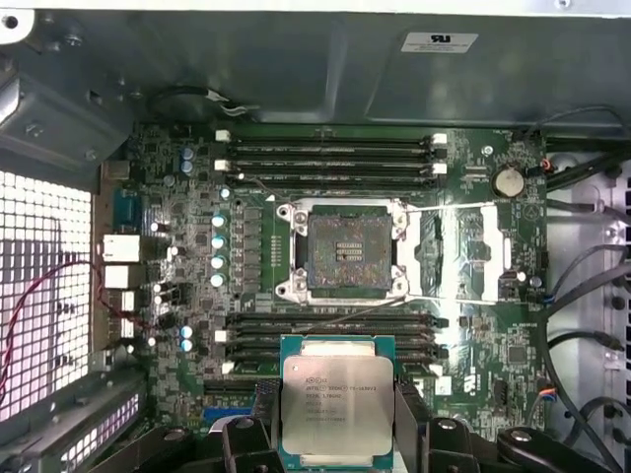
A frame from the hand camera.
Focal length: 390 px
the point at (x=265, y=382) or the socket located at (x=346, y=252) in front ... the point at (x=265, y=382)
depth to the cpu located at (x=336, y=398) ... 150 millimetres
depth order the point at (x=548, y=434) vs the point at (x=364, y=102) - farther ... the point at (x=548, y=434)
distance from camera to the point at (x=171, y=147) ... 279 millimetres
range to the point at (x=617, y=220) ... 291 millimetres
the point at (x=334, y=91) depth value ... 228 millimetres
